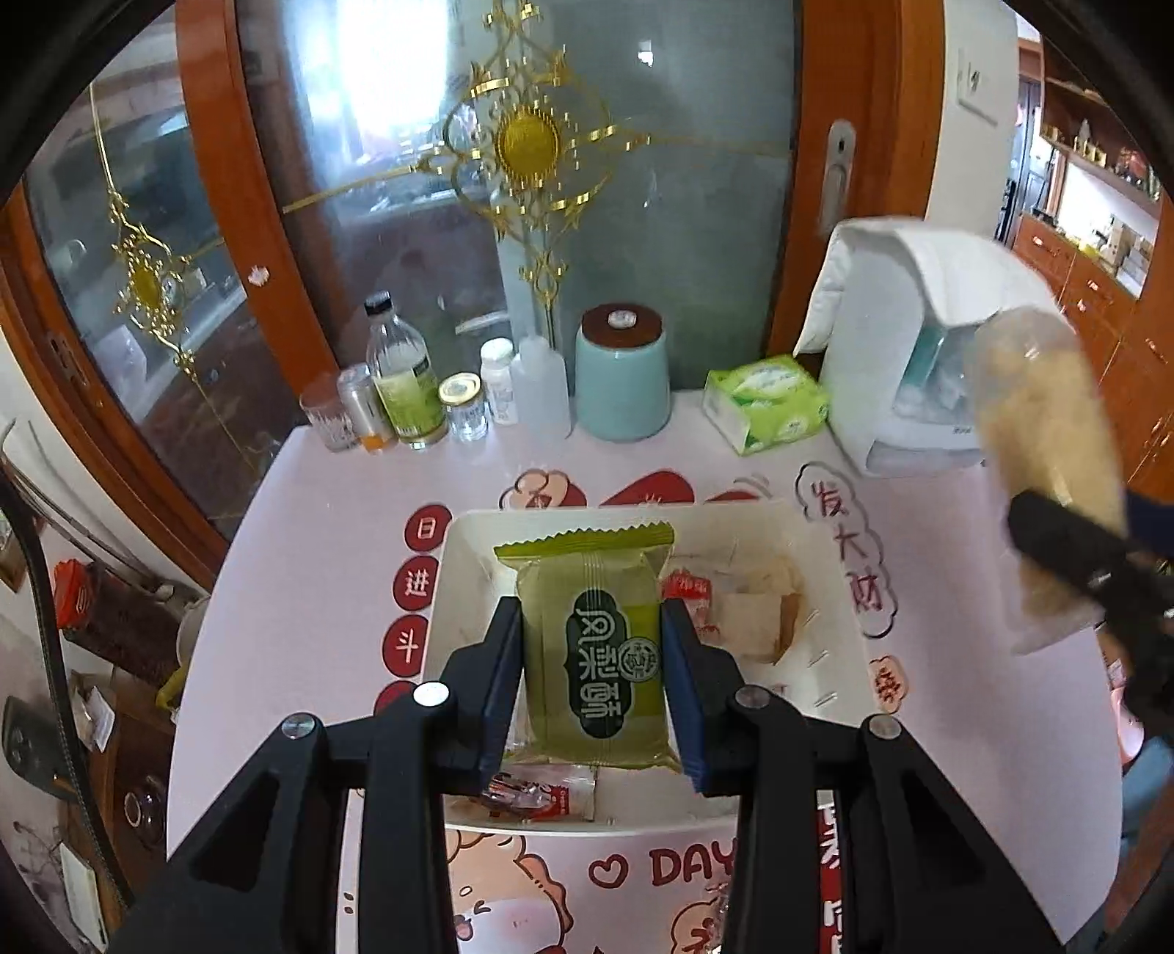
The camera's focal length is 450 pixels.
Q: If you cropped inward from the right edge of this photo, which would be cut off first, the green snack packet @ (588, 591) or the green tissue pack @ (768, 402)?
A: the green tissue pack
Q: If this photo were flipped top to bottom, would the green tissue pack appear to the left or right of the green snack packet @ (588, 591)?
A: right
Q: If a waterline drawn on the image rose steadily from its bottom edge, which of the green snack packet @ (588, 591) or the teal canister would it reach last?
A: the teal canister
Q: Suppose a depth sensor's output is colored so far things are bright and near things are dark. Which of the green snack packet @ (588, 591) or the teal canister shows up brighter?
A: the teal canister
